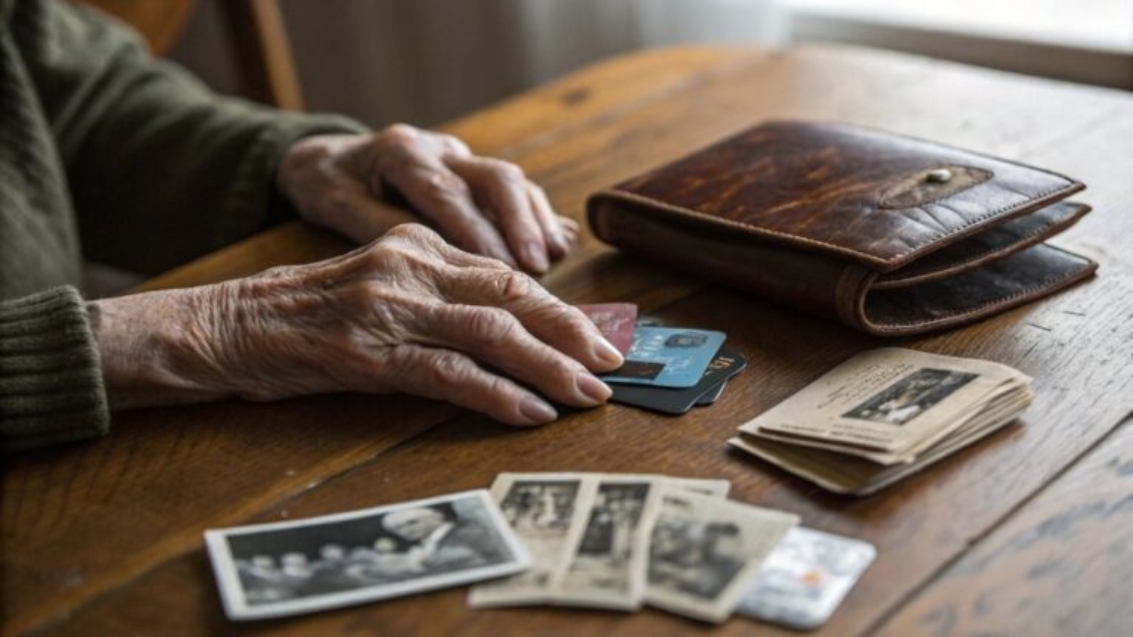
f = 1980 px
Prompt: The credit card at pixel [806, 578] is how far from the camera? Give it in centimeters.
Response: It's 69.3 cm away.

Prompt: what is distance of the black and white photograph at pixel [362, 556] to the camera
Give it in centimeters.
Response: Roughly 72.4 cm.

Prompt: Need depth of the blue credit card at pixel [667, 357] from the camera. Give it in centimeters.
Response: The depth is 84.2 cm.

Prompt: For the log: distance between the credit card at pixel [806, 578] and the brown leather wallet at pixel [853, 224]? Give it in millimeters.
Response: Estimated: 210 mm.

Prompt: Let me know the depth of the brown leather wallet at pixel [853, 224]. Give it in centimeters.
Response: Approximately 85.1 cm.

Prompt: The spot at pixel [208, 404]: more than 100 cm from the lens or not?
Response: No.

